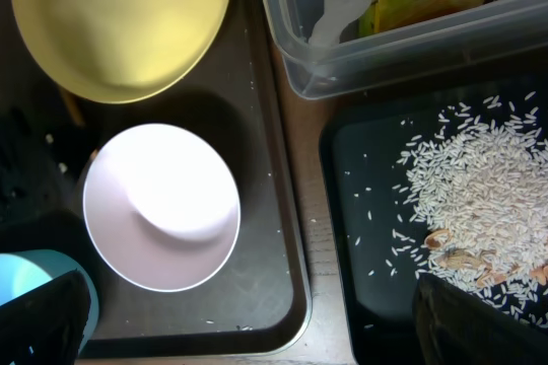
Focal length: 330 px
[request] Alignment to the black tray at pixel <365, 131>, two components please: lateral and vertical. (Unit: centimetres)
[reply] 8.6 right, 0.5 up
[request] Sideways, where's the round white bowl at pixel <162, 203> compared to the fingertips, in centimetres?
[reply] 7.2 left
[request] What's the remaining forward stroke to the black tray at pixel <365, 131>, in centimetres? Number only.
[reply] 16.2
[request] How far to go forward till I'm level with the round white bowl at pixel <162, 203>, in centimetres? Number only.
[reply] 17.2
